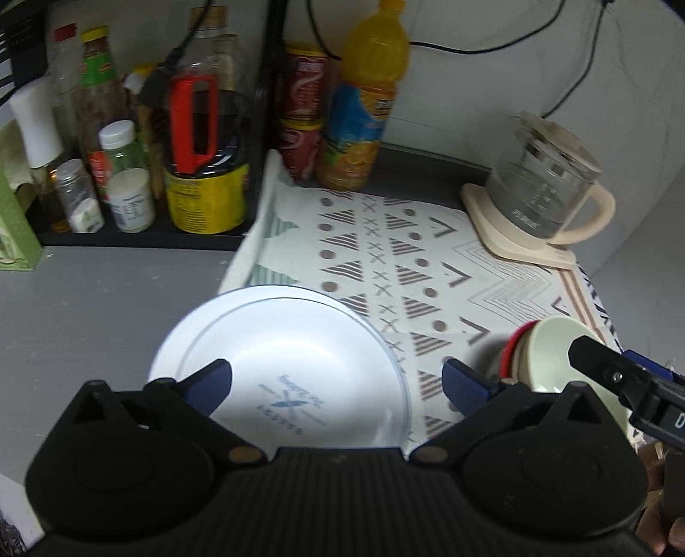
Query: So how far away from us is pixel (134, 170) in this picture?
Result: ~29.4 centimeters
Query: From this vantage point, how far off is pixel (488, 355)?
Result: ~34.3 centimeters
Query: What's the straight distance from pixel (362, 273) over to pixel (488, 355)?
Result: ~18.1 centimeters
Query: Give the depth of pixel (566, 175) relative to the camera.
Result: ~33.9 centimeters
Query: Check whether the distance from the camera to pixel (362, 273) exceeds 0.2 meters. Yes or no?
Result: yes
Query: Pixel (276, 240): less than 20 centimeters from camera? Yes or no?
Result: no
